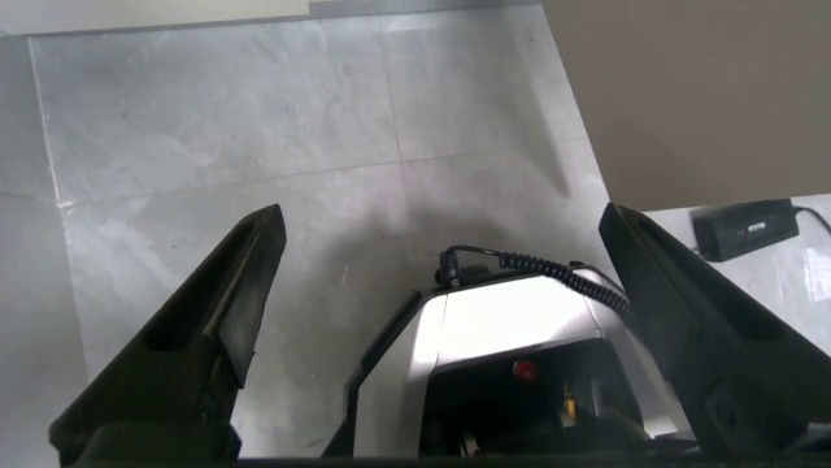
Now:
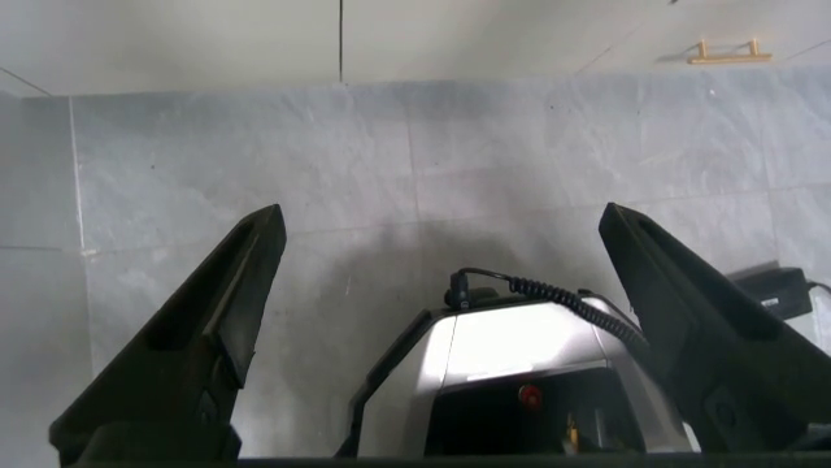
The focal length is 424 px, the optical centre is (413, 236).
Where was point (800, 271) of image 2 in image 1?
[788, 200]
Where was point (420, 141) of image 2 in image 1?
[398, 78]
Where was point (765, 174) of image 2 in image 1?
hidden
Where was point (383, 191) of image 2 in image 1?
[363, 131]
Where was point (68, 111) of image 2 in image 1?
[28, 54]
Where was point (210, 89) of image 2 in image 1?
[175, 20]
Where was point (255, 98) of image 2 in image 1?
[225, 39]
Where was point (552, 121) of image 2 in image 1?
[532, 54]
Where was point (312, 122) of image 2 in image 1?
[286, 62]
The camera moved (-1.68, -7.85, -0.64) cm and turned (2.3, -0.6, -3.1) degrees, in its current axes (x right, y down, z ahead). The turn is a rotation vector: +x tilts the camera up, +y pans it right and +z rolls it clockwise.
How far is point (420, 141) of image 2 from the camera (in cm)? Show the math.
Same point in image 1: (398, 78)
Lens distortion: small
With the camera's turn undone = (398, 78) rotated by (-2.3, 0.6, 3.1) degrees = (411, 97)
Parallax in y = 97 − 141 = -44 px
Pixels from centre = 97 − 236 = -139 px
Depth = (focal length × move down − pixels from centre × move ahead) / parallax = (424 × (-7.85) − (-139) × (-0.64)) / (-44) = (-3328.4 − 88.96) / (-44) = -3417.36 / (-44) = 77.7 cm
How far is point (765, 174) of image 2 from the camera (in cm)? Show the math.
Same point in image 1: hidden, so can't triangulate
Depth by eye ≈ 92.9 cm
